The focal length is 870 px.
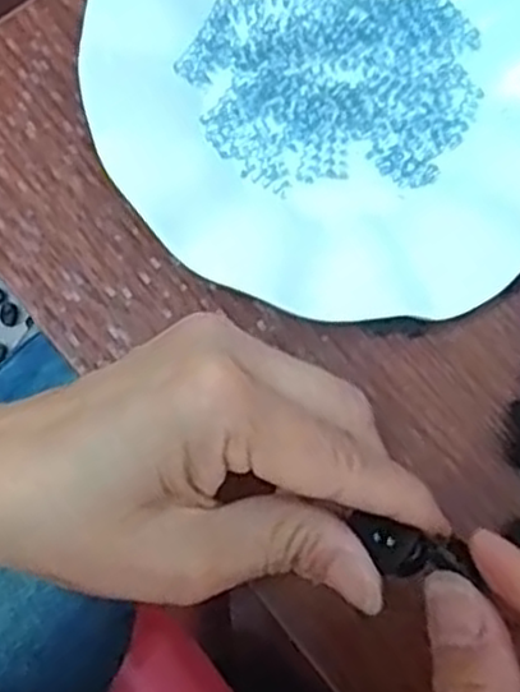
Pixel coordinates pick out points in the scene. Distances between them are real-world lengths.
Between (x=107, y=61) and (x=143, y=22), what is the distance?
23mm

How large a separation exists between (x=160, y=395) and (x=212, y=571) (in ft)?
0.162

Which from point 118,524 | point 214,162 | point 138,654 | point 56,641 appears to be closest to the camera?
point 118,524

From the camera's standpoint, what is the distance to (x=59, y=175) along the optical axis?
1.032ft

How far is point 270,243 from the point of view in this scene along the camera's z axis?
304 millimetres

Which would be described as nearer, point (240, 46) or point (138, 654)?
point (240, 46)

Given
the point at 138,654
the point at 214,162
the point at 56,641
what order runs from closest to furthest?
1. the point at 214,162
2. the point at 56,641
3. the point at 138,654

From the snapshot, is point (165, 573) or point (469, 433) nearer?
point (165, 573)

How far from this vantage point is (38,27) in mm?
324

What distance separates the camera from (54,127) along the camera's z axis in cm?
31.5

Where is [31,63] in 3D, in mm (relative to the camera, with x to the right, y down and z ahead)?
(-87, -108, 320)

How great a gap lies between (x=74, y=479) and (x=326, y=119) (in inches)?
6.72

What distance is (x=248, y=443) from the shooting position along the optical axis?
0.713 ft

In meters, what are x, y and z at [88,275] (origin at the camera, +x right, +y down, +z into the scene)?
(-0.062, -0.026, 0.312)

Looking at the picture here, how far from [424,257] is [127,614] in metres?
0.257

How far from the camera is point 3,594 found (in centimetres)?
39.7

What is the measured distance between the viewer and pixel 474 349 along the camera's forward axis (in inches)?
12.68

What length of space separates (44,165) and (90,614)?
228 mm

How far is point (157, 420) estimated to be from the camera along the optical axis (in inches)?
8.55

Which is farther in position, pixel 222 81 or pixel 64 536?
pixel 222 81

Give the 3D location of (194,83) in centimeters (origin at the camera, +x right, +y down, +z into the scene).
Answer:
(-2.4, -9.7, 31.5)

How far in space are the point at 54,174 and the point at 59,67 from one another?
0.044m

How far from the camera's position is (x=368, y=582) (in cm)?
23.8
